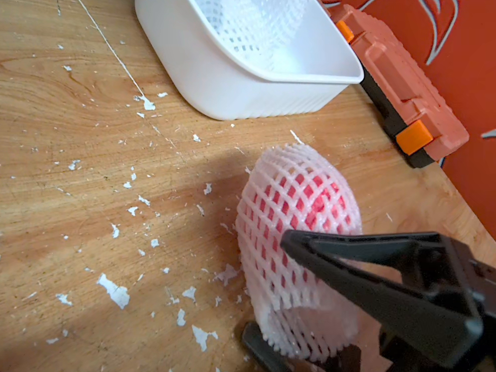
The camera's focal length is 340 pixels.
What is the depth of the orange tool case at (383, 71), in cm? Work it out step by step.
Actual size ≈ 27.1 cm
Opposite edges: (337, 6), (444, 157)
Apparent size = √((444 − 337)² + (157 − 6)²) = 185 px
Distance from the camera = focal length × actual size ÷ apparent size = 340 × 27.1 ÷ 185 = 49.8 cm
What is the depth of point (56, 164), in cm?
19.1
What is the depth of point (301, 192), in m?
0.191
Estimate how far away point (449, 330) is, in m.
0.136
